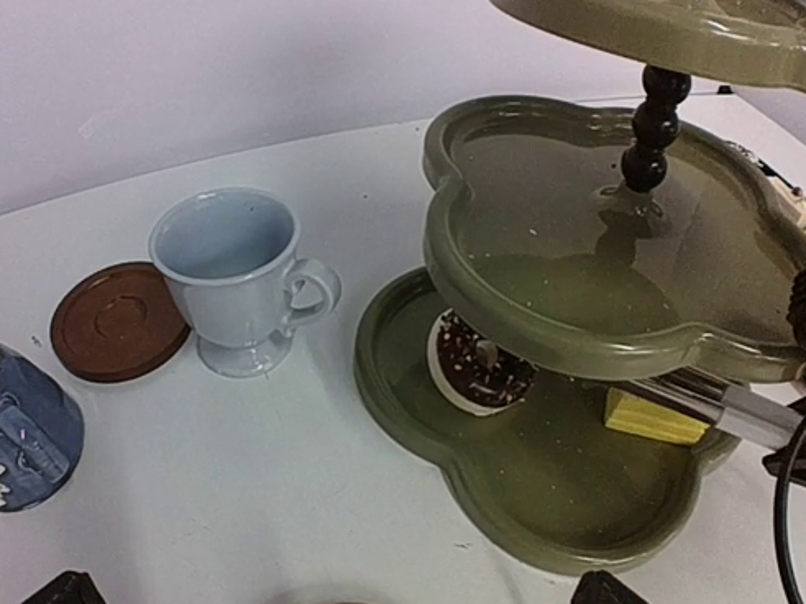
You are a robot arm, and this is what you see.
**Rotating the image by a half turn, which half holds the mug at <225, 243>, right or left?**
Right.

**Which half of the photo should I crop off to remove the mug at <225, 243>, right or left?**
Left.

